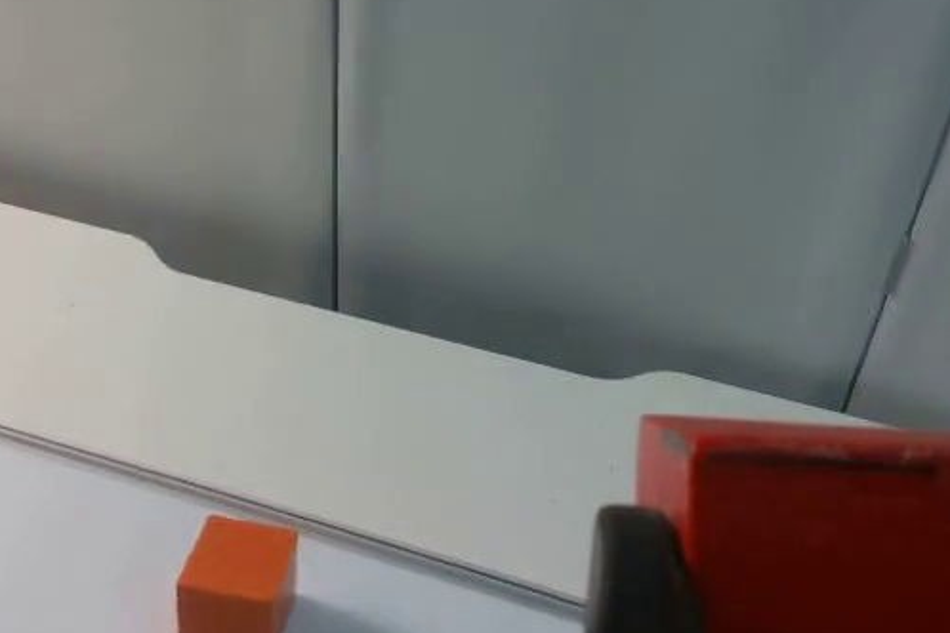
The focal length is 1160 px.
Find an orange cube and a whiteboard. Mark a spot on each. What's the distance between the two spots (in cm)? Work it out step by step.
Orange cube: at (239, 571), depth ≈ 58.0 cm
Whiteboard: at (33, 561), depth ≈ 64.2 cm
Offset in the image plane ≈ 12.5 cm
Depth offset = 64.2 - 58.0 = 6.2 cm
Straight-line distance = sqrt(offset in the image plane^2 + depth offset^2) = sqrt(12.5^2 + 6.2^2) = 14.0 cm
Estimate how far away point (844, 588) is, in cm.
10.3
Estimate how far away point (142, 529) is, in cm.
66.6
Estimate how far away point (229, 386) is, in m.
0.779
